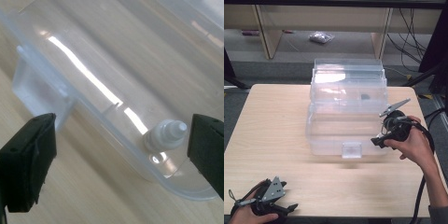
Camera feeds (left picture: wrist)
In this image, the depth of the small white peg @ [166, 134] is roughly 7.4in.
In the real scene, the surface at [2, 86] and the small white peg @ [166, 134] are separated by 8.3in, point to point.
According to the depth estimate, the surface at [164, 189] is 9.4in from the camera.
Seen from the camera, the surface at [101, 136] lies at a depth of 9.8in.
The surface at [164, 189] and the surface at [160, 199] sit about 0.5in from each other.
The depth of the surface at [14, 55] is 10.6in.
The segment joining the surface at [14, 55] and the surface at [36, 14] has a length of 2.8in.
